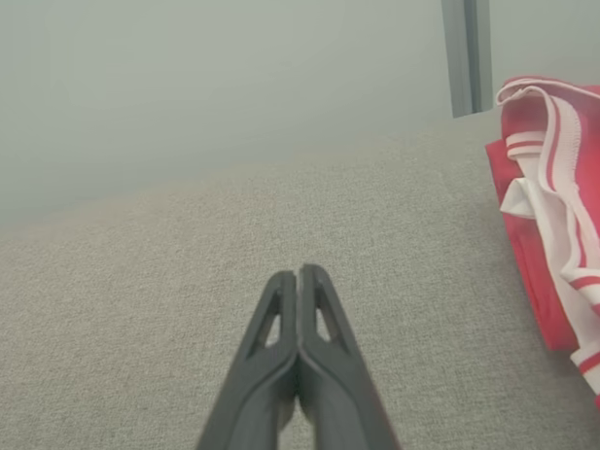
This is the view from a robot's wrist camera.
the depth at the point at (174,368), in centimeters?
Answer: 27.9 centimeters
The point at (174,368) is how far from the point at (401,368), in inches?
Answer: 5.2 inches
